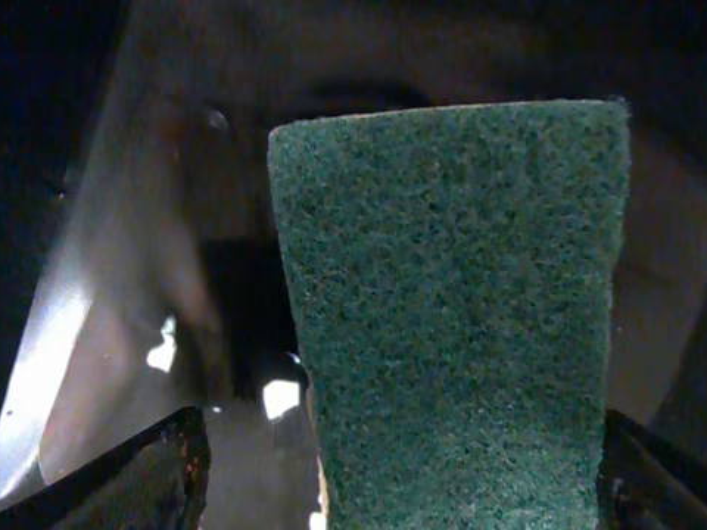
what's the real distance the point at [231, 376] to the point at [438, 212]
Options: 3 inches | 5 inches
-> 3 inches
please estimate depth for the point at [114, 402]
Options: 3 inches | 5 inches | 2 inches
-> 5 inches
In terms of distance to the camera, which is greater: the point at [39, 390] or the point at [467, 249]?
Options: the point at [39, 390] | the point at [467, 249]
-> the point at [39, 390]
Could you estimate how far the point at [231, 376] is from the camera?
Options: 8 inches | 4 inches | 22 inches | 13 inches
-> 4 inches
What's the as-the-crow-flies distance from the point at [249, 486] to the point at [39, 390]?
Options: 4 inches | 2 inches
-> 2 inches
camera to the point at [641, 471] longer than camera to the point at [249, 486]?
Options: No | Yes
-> No
